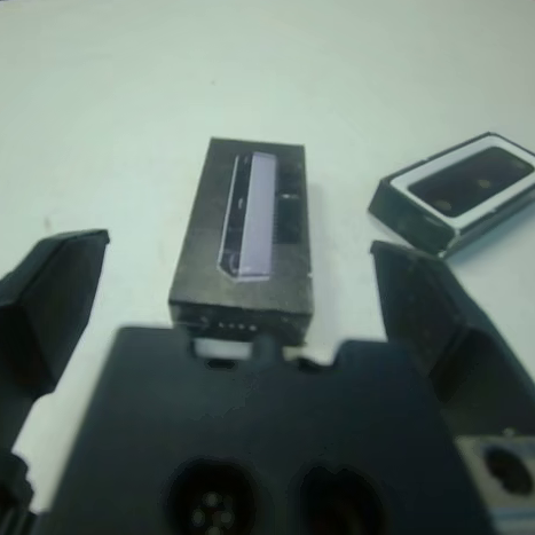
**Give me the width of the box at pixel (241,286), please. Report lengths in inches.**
About 2.0 in.

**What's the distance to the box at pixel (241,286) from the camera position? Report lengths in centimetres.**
About 12.3 cm.

